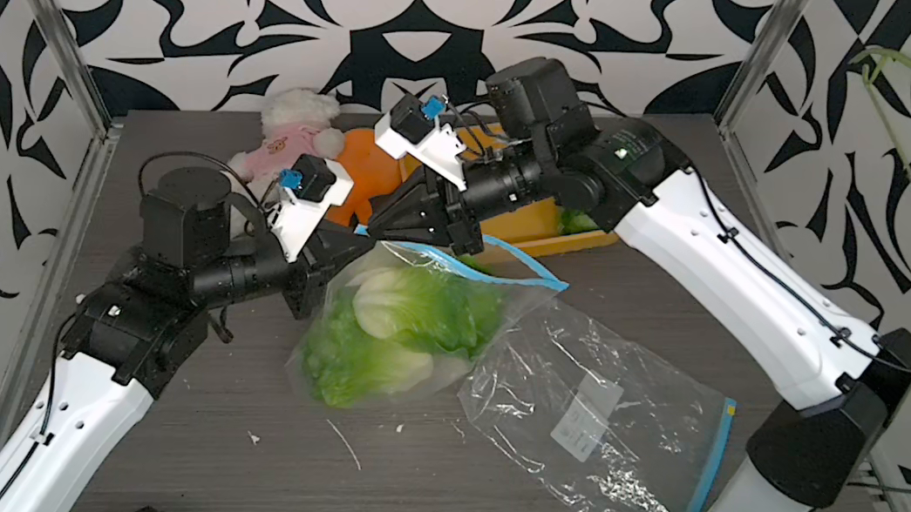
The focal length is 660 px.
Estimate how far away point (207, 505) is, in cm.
81.2
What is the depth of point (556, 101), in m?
0.544
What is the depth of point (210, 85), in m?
1.216
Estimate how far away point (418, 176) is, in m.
0.621
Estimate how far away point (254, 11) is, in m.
1.103
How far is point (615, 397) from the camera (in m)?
0.891
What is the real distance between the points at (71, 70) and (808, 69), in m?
1.230
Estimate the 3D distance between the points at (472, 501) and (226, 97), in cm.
80.6
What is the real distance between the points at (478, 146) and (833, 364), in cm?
29.8
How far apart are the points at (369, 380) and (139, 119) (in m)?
0.720
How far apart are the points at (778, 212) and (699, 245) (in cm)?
82.1
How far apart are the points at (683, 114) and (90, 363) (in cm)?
116.5
